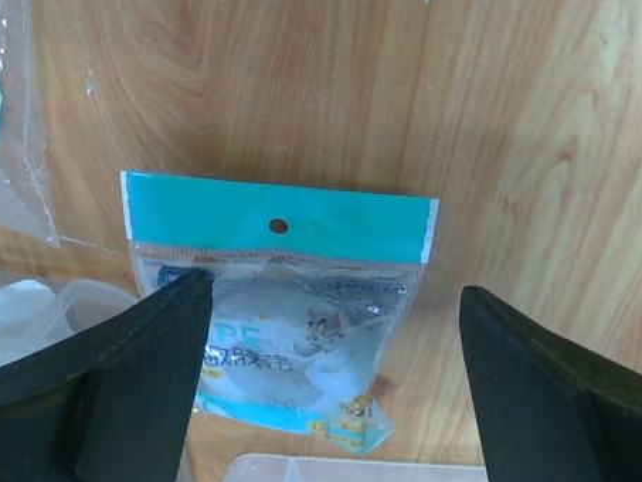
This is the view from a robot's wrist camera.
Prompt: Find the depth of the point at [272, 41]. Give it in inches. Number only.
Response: 4.9

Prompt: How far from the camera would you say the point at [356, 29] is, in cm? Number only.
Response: 11.8

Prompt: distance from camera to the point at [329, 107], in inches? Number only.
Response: 5.1

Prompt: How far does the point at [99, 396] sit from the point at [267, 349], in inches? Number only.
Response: 3.3

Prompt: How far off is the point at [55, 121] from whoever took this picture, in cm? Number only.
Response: 14.9

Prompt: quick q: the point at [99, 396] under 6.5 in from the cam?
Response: Yep

